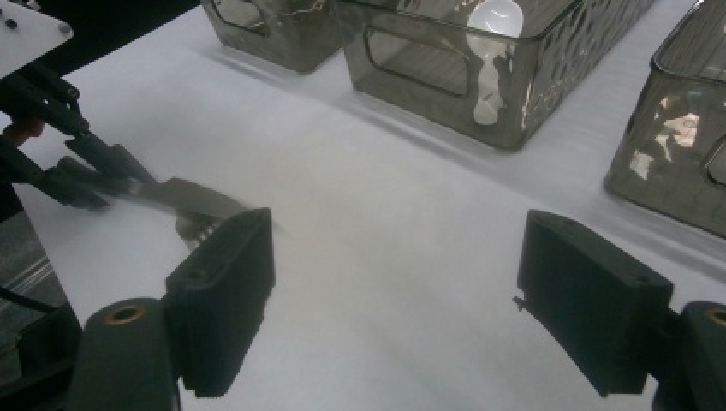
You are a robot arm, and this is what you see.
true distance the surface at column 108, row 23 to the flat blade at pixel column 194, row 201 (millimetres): 520
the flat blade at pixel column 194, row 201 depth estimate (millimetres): 251
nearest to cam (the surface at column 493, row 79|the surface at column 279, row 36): surface at column 493, row 79
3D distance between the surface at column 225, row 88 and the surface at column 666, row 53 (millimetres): 331
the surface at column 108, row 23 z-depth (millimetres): 580
